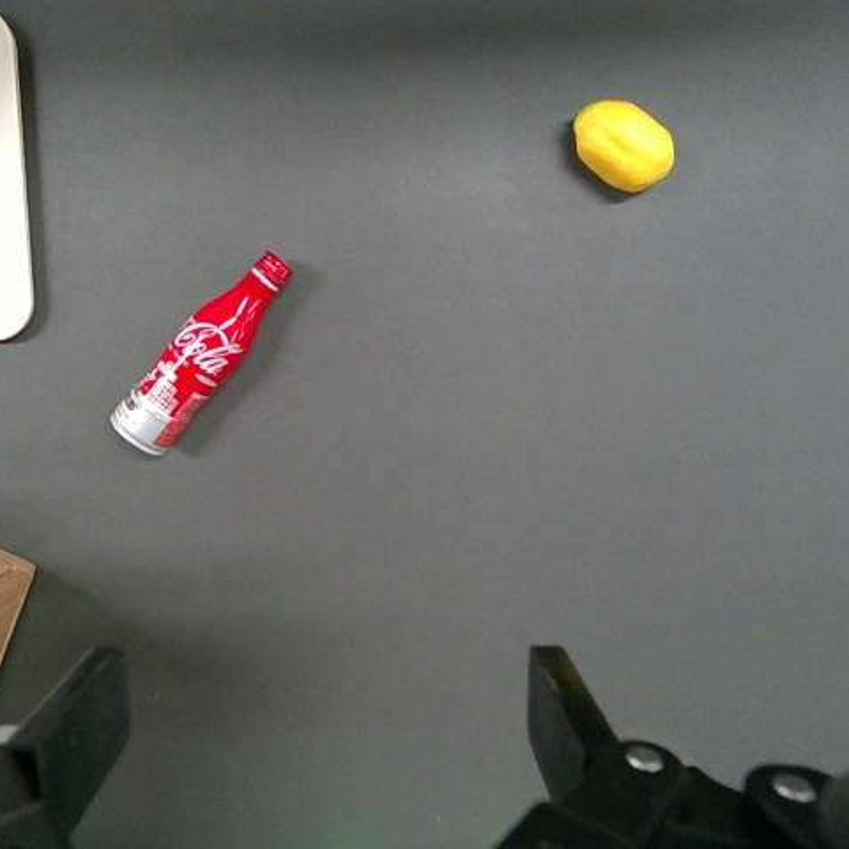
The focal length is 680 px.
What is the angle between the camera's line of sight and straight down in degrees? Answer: 7 degrees.
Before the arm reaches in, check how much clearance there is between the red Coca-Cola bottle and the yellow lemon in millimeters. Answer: 242mm.
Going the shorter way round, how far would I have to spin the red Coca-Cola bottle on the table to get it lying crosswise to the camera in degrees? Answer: 49 degrees.
